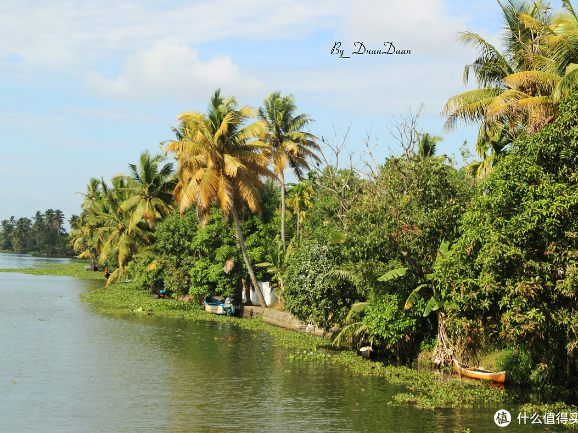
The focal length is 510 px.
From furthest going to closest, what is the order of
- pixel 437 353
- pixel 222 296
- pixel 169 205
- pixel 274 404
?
pixel 169 205
pixel 222 296
pixel 437 353
pixel 274 404

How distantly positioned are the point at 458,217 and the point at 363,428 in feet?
22.7

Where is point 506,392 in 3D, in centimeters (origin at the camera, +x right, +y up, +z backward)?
(589, -475, -1367)

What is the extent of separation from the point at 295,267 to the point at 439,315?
7.39 metres

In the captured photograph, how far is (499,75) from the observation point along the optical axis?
17.7 m

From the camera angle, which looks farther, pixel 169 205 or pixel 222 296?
pixel 169 205

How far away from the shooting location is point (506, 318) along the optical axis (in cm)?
1134

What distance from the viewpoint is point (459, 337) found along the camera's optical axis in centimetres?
1386

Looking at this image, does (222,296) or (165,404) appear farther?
(222,296)

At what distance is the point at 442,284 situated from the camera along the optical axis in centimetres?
1358

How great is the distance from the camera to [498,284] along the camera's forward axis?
11.7 metres

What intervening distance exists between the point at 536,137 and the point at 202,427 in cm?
1007

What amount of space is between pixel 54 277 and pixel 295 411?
185ft

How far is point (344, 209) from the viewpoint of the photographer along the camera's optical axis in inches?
735

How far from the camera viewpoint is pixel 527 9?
17064 millimetres

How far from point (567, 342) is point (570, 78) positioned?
252 inches

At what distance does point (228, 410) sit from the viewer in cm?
1229

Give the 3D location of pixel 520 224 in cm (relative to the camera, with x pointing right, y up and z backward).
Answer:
(520, -19, -1136)

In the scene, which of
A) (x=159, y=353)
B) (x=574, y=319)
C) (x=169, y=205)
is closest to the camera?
(x=574, y=319)

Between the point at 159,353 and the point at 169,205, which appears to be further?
the point at 169,205

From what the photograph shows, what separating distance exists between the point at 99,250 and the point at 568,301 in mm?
61110

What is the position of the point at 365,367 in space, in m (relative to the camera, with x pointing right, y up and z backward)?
(2.56, -5.08, -17.02)

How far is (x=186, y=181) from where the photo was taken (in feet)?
97.4
